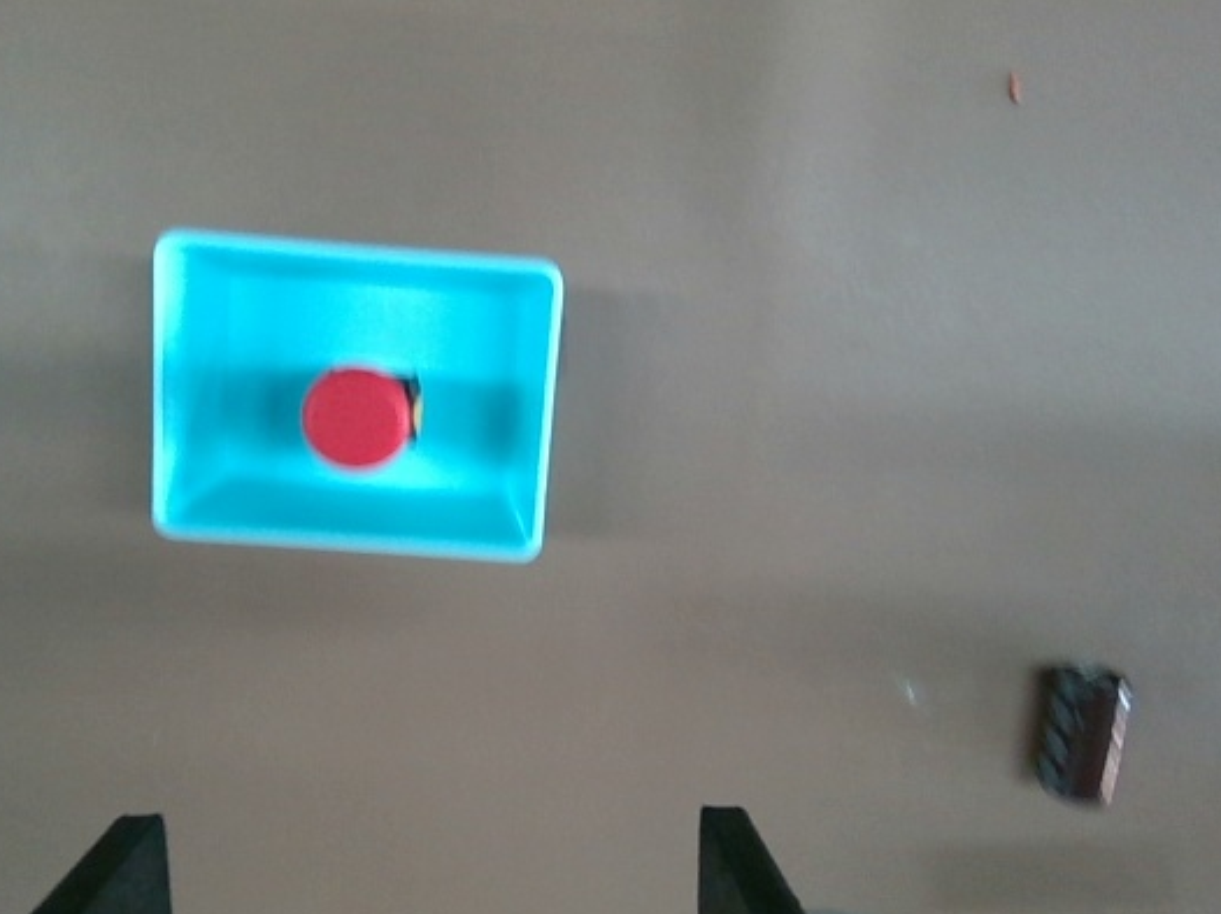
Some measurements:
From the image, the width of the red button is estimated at 4 cm.
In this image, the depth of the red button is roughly 32 cm.
